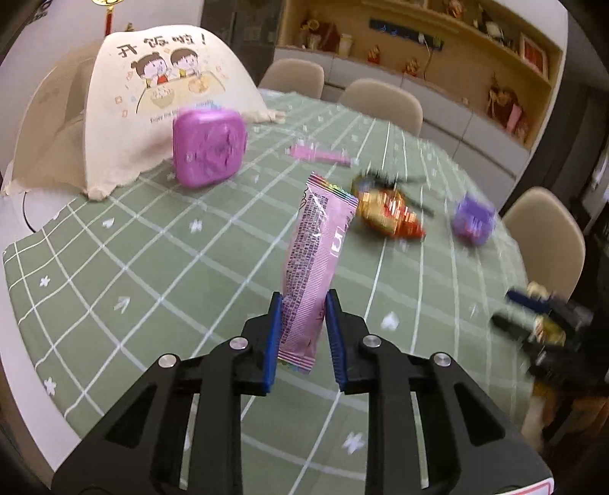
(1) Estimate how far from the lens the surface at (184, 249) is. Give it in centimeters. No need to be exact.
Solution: 18 cm
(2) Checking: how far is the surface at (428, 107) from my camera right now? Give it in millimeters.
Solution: 955 mm
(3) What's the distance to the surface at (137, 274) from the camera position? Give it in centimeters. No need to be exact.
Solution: 16 cm
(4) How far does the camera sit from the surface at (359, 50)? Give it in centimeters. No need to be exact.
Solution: 111 cm
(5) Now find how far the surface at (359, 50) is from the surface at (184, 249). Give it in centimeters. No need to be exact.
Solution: 164 cm
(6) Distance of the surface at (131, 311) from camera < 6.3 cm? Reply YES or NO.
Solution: NO
